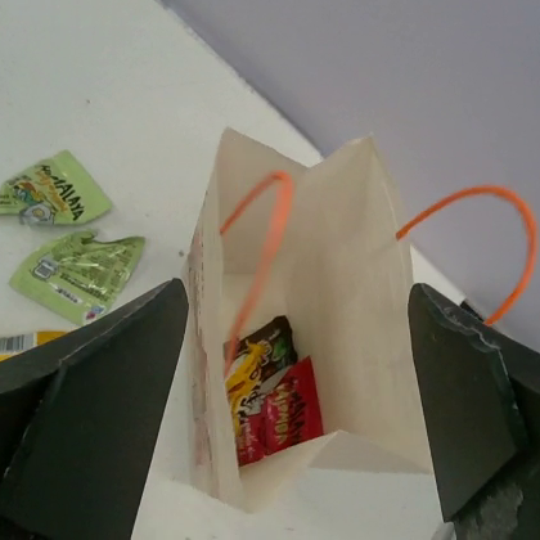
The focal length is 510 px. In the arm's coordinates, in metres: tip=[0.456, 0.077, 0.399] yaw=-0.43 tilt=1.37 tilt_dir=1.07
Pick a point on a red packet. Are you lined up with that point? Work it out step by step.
Red packet: at (286, 417)
Where the gripper would land if it went straight down: (173, 427)
Gap right in the image ≈ 0.098 m
Gap up in the image ≈ 0.010 m
Image right, in the arm's axes = (cos(yaw), sin(yaw)) = (cos(-0.43), sin(-0.43)) = (0.909, -0.417)
Image up, in the arm's axes = (-sin(yaw), cos(yaw)) = (0.417, 0.909)
Move = gap right * image right + gap up * image up = 0.098 * (0.909, -0.417) + 0.010 * (0.417, 0.909) = (0.093, -0.032) m
New position = tip + move = (0.456, 0.077) + (0.093, -0.032) = (0.549, 0.045) m
Length of the move = sqrt(0.093^2 + (-0.032)^2) = 0.098 m
Lined up (within 0.02 m)? 0.098 >= 0.02, so no
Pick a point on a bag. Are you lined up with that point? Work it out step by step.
Bag: at (350, 257)
Where the gripper would land if it went straight down: (173, 427)
Gap right in the image ≈ 0.097 m
Gap up in the image ≈ 0.105 m
Image right, in the arm's axes = (cos(yaw), sin(yaw)) = (cos(-0.43), sin(-0.43)) = (0.909, -0.417)
Image up, in the arm's axes = (-sin(yaw), cos(yaw)) = (0.417, 0.909)
Move = gap right * image right + gap up * image up = 0.097 * (0.909, -0.417) + 0.105 * (0.417, 0.909) = (0.132, 0.055) m
New position = tip + move = (0.456, 0.077) + (0.132, 0.055) = (0.588, 0.132) m
Length of the move = sqrt(0.132^2 + 0.055^2) = 0.143 m
Lined up (within 0.02 m)? 0.143 >= 0.02, so no
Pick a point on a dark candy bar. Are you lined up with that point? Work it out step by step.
Dark candy bar: at (256, 354)
Where the gripper would land if it went straight down: (173, 427)
Gap right in the image ≈ 0.067 m
Gap up in the image ≈ 0.068 m
Image right, in the arm's axes = (cos(yaw), sin(yaw)) = (cos(-0.43), sin(-0.43)) = (0.909, -0.417)
Image up, in the arm's axes = (-sin(yaw), cos(yaw)) = (0.417, 0.909)
Move = gap right * image right + gap up * image up = 0.067 * (0.909, -0.417) + 0.068 * (0.417, 0.909) = (0.089, 0.034) m
New position = tip + move = (0.456, 0.077) + (0.089, 0.034) = (0.545, 0.111) m
Length of the move = sqrt(0.089^2 + 0.034^2) = 0.095 m
Lined up (within 0.02 m)? 0.095 >= 0.02, so no
